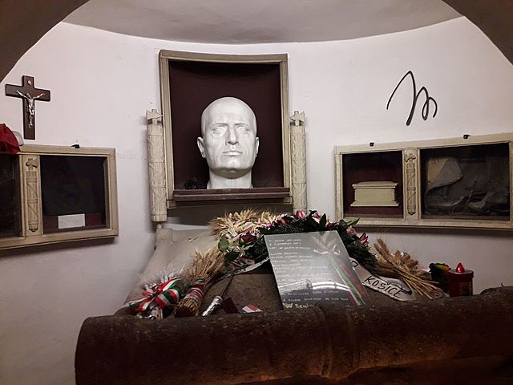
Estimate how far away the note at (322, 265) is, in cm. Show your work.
Edge pixels: (265, 235), (366, 302)
True size ≈ 30.6 cm
Size in the image = √((366 - 265)² + (302 - 235)²) = 121 px
Focal length ≈ 410 px
Depth = focal length · true size / size in the image = 410 · 30.6 / 121 = 103.7 cm
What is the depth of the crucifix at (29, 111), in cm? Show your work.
Edge pixels: (27, 75), (27, 139)
True size ≈ 30.1 cm
Size in the image = 139 - 75 = 64 px
Depth = focal length · true size / size in the image = 410 · 30.1 / 64 = 192.8 cm
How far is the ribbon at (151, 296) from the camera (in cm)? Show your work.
Edge pixels: (125, 306), (183, 281)
True size ≈ 16.5 cm
Size in the image = √((183 - 125)² + (306 - 281)²) = 63 px
Depth = focal length · true size / size in the image = 410 · 16.5 / 63 = 107.4 cm
